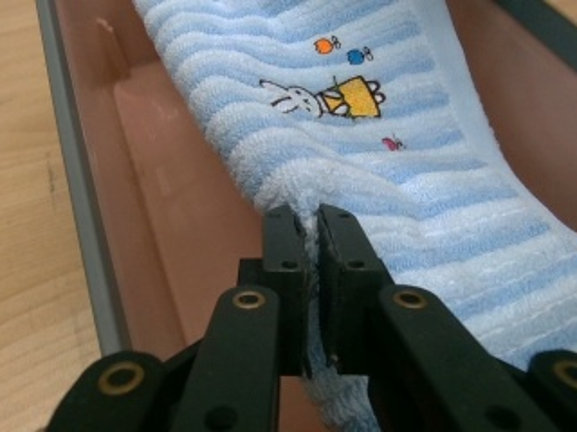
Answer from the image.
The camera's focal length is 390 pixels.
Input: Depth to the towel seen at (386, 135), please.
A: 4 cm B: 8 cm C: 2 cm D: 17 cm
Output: D: 17 cm
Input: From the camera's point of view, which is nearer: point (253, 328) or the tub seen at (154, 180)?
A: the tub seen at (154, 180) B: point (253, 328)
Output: B: point (253, 328)
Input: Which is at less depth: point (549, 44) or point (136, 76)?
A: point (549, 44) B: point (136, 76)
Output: A: point (549, 44)
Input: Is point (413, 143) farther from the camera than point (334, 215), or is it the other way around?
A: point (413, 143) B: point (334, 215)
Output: A: point (413, 143)
